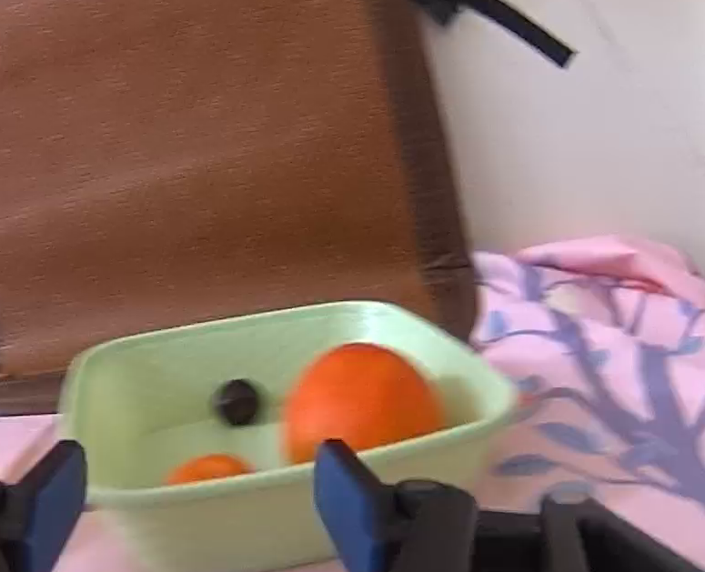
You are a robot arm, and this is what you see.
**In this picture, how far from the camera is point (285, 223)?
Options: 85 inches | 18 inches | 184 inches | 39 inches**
18 inches

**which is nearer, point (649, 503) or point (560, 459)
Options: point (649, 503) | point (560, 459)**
point (649, 503)

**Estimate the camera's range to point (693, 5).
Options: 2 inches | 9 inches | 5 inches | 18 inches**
18 inches

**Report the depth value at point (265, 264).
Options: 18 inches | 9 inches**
18 inches

